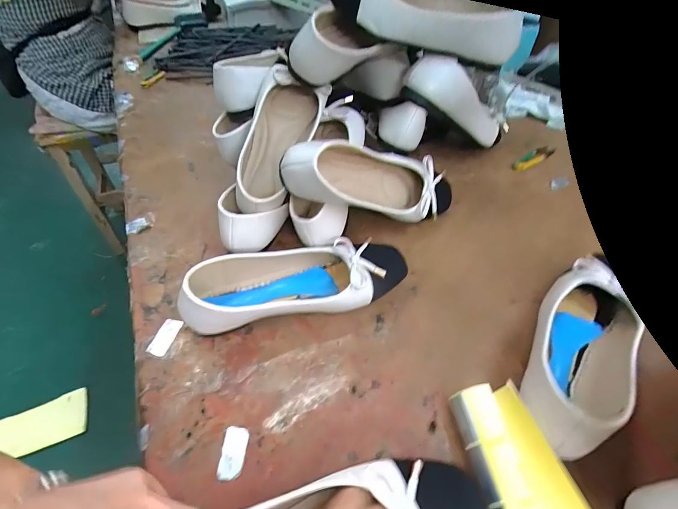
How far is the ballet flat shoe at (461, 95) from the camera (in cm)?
52.4
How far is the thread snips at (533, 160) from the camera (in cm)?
59.1
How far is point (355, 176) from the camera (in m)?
0.403
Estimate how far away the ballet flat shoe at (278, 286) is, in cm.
39.7
